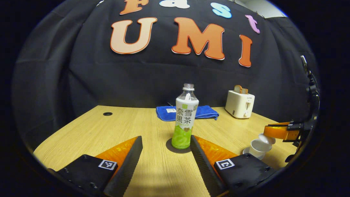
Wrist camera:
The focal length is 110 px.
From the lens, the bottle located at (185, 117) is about 27.0 centimeters away.
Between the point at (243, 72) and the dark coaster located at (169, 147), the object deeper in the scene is the point at (243, 72).
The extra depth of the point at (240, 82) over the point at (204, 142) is 64.2 centimeters.
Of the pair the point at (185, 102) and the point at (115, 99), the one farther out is the point at (115, 99).
